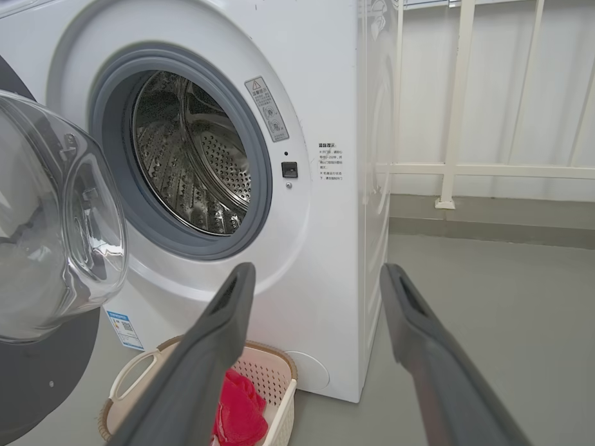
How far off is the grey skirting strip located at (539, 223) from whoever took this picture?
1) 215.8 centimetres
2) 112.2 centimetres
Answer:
2
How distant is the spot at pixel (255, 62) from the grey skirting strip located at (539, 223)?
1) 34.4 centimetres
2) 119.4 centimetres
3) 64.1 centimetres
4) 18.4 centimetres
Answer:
2
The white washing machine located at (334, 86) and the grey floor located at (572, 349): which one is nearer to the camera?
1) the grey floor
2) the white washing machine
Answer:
2
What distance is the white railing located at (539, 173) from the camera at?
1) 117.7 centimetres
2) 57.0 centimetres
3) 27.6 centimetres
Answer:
1
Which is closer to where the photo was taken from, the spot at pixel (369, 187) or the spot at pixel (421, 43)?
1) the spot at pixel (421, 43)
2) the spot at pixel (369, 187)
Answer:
2
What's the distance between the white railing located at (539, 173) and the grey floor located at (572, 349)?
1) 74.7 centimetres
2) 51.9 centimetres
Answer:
1
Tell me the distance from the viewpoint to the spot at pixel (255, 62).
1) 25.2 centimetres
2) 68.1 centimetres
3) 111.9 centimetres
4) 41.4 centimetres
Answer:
4
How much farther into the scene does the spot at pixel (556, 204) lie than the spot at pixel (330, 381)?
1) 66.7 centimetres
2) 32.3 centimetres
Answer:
1
